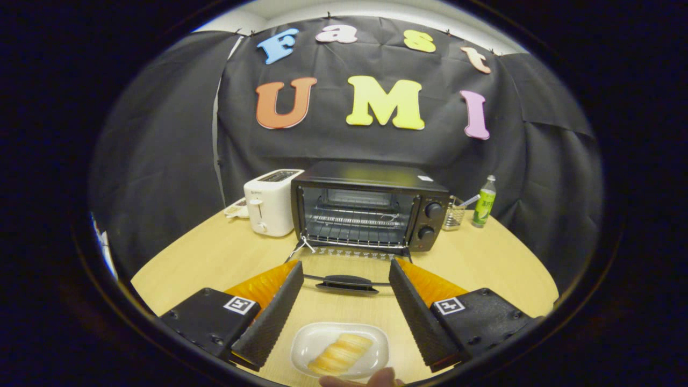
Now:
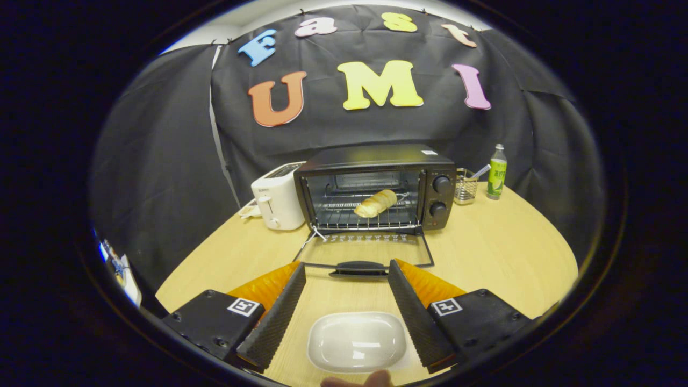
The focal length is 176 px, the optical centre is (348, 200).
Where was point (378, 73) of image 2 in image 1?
[387, 91]
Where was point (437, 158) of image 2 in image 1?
[433, 185]
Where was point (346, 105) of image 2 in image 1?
[349, 119]
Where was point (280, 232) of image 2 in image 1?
[266, 237]
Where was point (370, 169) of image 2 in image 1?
[368, 188]
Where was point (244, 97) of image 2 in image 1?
[251, 94]
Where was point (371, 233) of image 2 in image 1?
[360, 249]
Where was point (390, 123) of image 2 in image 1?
[388, 144]
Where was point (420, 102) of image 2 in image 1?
[421, 125]
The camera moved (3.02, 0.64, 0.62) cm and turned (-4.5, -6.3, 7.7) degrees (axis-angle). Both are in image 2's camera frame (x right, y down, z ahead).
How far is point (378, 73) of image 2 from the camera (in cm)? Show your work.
Match in image 1: (387, 91)
Lens distortion: too large to triangulate
Depth ≈ 55.8 cm
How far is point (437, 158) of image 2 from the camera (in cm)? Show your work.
Match in image 1: (433, 185)
Lens distortion: too large to triangulate
Depth ≈ 31.6 cm
